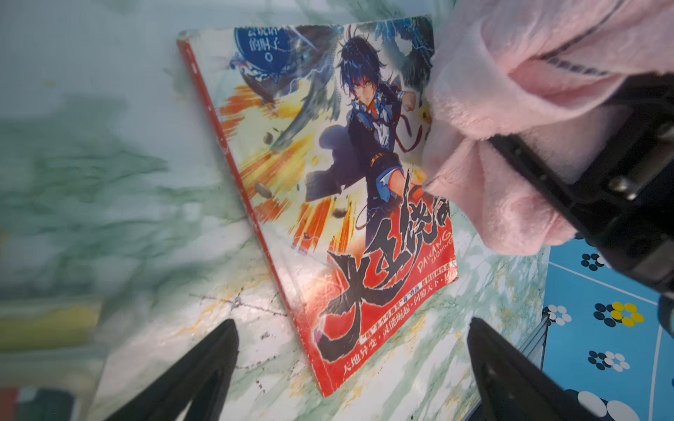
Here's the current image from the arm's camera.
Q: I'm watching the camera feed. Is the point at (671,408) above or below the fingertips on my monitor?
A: below
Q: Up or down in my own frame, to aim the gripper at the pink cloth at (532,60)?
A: up
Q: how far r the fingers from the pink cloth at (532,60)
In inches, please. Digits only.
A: 5.0
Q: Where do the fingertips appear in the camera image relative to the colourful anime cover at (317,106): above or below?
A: below
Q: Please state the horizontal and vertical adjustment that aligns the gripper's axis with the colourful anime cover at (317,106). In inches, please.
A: 0.7 left and 2.8 up
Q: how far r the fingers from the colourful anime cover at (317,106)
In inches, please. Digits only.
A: 4.1
